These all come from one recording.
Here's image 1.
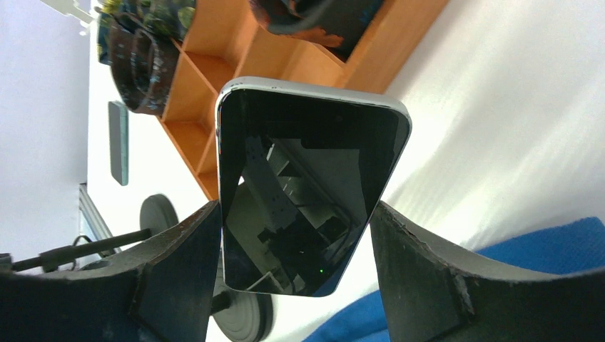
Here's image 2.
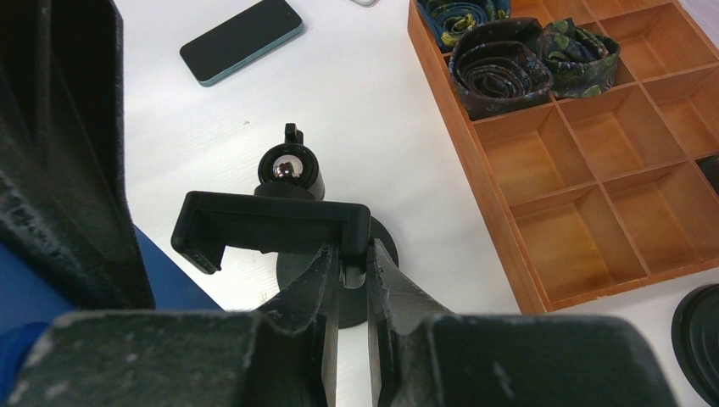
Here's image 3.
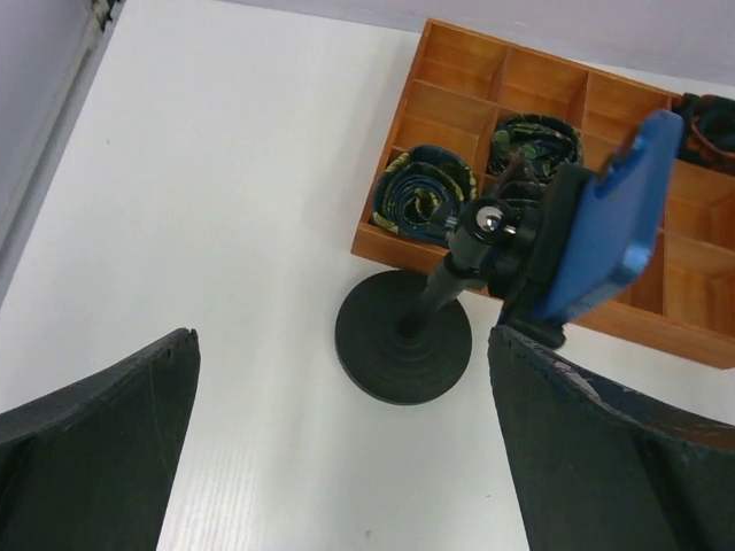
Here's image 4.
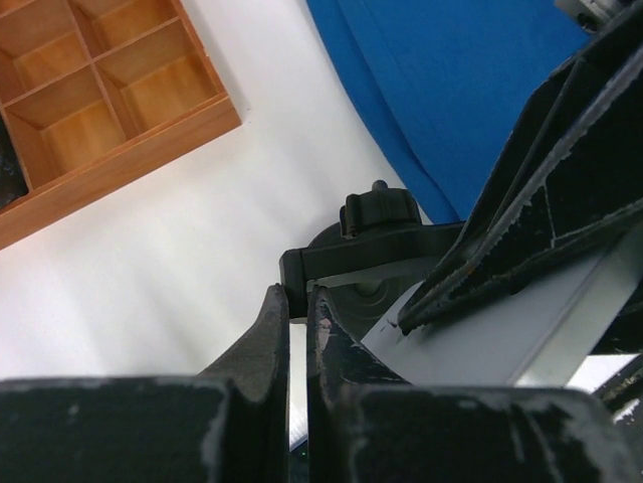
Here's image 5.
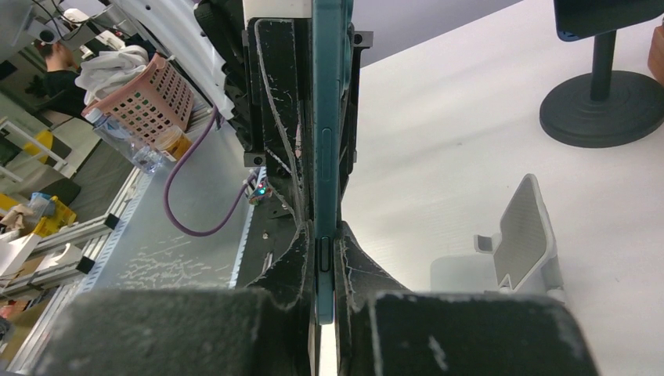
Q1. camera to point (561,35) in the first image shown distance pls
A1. 0.147 m

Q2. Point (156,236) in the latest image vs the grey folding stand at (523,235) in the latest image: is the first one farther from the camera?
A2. yes

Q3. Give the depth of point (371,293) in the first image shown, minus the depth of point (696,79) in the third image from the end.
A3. -0.388 m

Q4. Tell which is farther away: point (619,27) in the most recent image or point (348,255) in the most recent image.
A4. point (619,27) in the most recent image

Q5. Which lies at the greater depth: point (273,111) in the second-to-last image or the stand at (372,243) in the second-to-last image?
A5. point (273,111) in the second-to-last image

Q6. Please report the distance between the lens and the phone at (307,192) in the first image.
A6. 0.130 m

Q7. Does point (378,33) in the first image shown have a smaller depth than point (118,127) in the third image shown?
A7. yes

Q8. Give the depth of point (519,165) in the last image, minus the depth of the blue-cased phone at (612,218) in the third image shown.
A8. 0.210 m

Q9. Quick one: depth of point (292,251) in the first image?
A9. 0.151 m

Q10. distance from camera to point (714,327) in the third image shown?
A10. 0.455 m

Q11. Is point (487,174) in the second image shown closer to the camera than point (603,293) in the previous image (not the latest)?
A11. no

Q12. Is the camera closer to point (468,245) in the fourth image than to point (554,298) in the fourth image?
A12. no

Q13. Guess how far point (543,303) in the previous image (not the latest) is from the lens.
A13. 0.080 m

